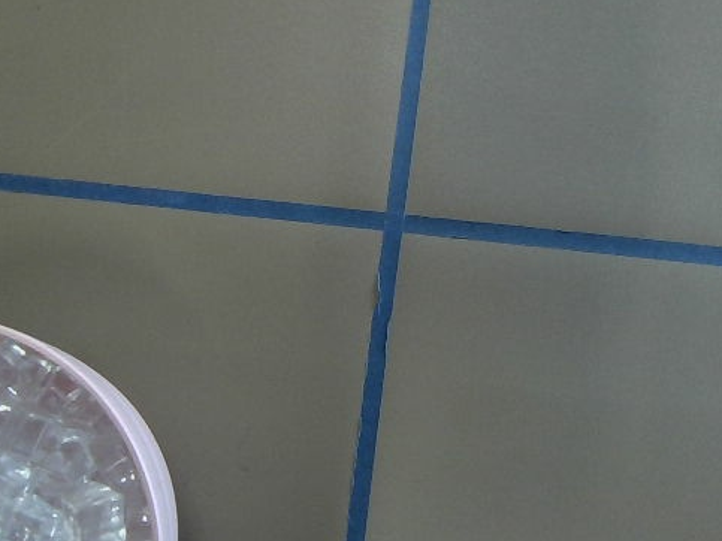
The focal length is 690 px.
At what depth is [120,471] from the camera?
315 mm

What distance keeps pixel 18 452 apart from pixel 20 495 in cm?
2.0

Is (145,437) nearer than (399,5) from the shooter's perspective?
Yes

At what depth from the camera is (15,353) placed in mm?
315

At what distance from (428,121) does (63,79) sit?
21.0 centimetres

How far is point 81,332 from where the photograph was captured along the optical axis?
383 millimetres

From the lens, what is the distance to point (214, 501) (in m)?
0.366

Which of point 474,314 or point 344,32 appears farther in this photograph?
point 344,32

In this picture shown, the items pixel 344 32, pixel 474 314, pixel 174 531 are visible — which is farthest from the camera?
pixel 344 32

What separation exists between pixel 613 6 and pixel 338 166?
172 millimetres

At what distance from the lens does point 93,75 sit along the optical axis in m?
0.400

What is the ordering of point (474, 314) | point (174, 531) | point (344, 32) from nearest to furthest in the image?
point (174, 531), point (474, 314), point (344, 32)

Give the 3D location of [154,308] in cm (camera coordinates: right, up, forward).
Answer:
(-11.3, -2.1, 38.1)

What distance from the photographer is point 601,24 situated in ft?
1.232

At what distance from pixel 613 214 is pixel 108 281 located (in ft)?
0.906

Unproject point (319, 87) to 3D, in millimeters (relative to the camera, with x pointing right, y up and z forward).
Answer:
(-23, 101, 386)

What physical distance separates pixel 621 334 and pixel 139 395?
0.258 m

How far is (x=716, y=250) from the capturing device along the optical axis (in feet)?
1.171

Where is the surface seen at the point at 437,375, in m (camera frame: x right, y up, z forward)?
(0.040, -0.056, 0.363)

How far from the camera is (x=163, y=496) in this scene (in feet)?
0.942

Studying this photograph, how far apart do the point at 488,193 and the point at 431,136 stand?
4.4 centimetres

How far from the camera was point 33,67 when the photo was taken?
0.404 m

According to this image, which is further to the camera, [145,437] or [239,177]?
[239,177]
